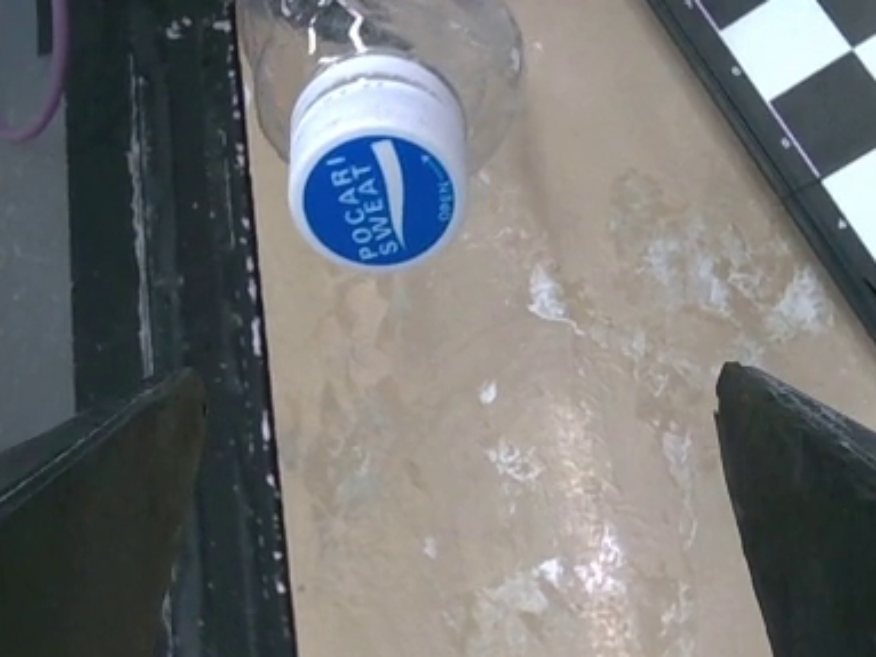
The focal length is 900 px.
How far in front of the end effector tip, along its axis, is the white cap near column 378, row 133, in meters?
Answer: 0.023 m
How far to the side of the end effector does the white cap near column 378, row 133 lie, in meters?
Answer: 0.012 m to the left
